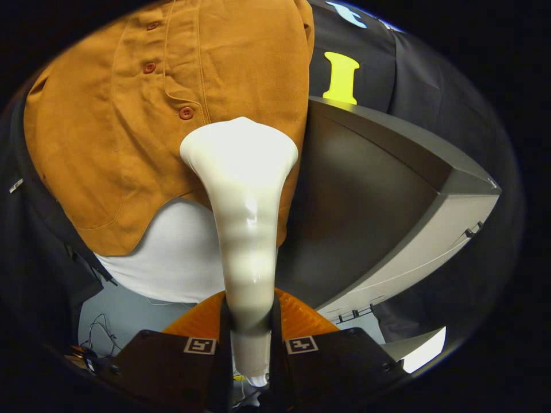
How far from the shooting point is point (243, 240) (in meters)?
0.106

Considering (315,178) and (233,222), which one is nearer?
(233,222)

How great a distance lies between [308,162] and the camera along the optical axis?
188 mm

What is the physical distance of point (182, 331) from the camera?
67 millimetres

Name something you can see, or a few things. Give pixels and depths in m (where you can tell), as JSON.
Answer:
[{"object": "grey slab-like table", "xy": [397, 189], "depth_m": 0.086}, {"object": "lowest visible button", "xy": [186, 113], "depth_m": 0.157}, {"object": "tan button-front shirt", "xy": [121, 144]}, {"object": "white garment steamer", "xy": [243, 218], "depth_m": 0.107}, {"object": "white underlayer", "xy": [173, 257]}]

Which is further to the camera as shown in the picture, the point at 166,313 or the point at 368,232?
the point at 166,313

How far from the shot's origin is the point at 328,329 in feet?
0.254

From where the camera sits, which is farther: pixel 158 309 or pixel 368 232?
pixel 158 309

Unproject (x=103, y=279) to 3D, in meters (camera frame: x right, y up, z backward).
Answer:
(-1.086, -0.531, -0.724)

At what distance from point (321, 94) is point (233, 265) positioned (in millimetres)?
798

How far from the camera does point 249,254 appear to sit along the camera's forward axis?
0.346 feet

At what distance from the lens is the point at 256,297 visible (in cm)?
10.2

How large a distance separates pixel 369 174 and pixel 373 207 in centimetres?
2.4

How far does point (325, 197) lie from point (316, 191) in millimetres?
16

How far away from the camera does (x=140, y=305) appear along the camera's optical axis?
26.97 inches

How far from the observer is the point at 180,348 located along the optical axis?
49 millimetres

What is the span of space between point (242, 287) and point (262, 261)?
0.86 inches

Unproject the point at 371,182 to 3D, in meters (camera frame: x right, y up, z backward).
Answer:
(0.060, 0.017, -0.106)
